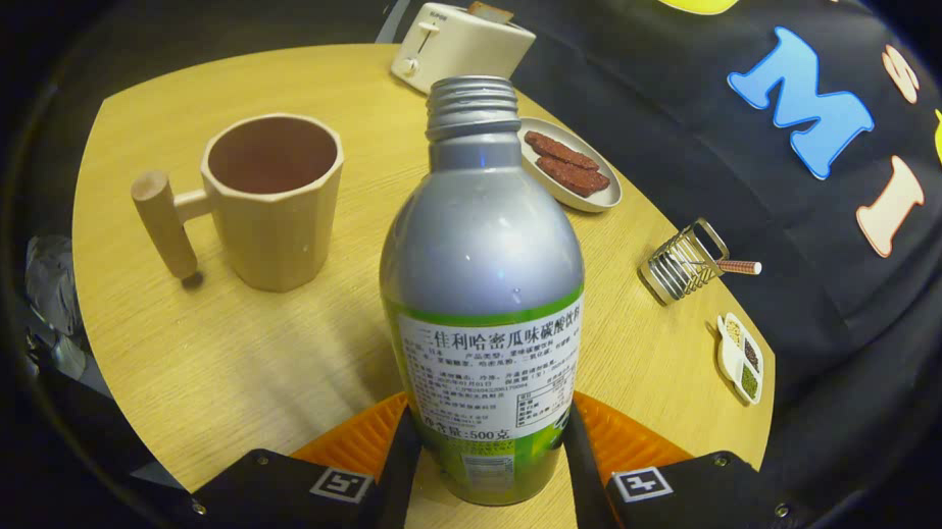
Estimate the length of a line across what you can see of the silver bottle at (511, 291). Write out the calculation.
True size ≈ 5.6 cm
Edge pixels: (381, 291), (583, 291)
Size in the image = 583 − 381 = 202 px
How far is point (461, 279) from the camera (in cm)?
7.7
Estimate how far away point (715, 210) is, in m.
0.573
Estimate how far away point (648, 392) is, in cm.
28.4
